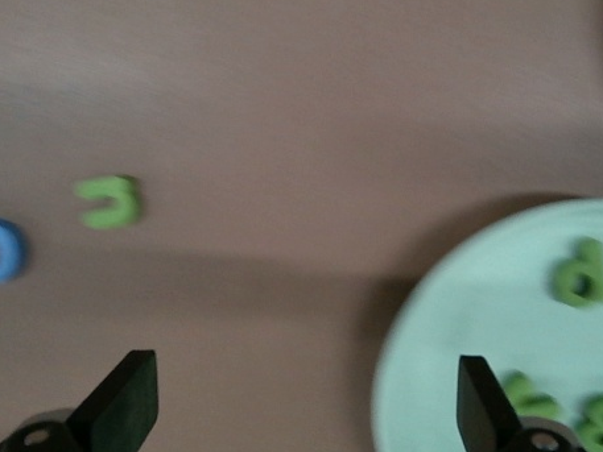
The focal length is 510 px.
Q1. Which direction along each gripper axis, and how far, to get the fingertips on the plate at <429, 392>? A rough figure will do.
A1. Approximately 2 inches to the right, 2 inches down and 3 inches forward.

